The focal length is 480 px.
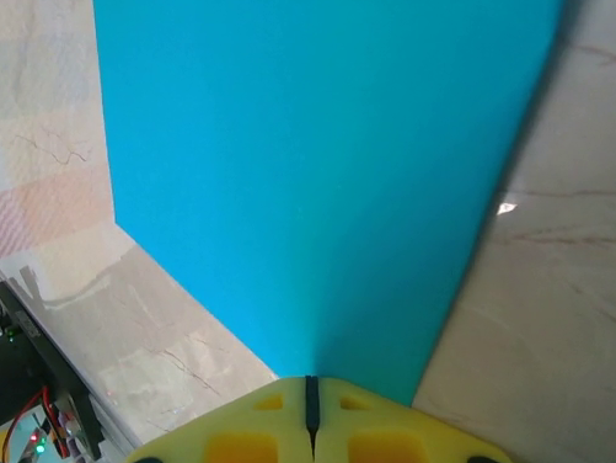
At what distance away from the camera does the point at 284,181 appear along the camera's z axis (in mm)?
79

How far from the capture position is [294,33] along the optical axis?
6.5cm

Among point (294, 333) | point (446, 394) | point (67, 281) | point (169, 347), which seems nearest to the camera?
point (446, 394)

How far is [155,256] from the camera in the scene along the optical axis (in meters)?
0.134

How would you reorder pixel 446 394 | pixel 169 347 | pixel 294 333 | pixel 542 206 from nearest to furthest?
pixel 542 206 → pixel 446 394 → pixel 294 333 → pixel 169 347

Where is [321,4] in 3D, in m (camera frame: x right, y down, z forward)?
(0.002, -0.028, 0.059)

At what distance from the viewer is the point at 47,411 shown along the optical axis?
35.5cm

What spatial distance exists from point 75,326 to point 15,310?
17.6 centimetres

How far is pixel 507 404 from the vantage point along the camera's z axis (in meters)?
0.062

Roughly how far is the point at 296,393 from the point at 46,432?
378 mm

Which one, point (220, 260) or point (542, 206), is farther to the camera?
point (220, 260)

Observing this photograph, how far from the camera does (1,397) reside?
1.121ft

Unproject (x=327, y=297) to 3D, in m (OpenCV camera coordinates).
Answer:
(0.003, 0.011, 0.082)

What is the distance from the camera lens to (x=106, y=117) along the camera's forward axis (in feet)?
0.402

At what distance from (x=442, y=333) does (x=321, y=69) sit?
39 mm

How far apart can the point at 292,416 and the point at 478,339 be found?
3.1 centimetres

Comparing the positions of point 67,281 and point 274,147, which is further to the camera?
point 67,281

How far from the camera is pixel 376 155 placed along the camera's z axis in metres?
0.062

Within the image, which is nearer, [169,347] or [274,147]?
[274,147]

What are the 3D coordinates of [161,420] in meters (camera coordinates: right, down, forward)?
(-0.059, 0.077, 0.197)

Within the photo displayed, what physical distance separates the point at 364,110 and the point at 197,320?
0.086 metres

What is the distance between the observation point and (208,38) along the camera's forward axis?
79mm

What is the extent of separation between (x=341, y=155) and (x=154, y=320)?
111mm
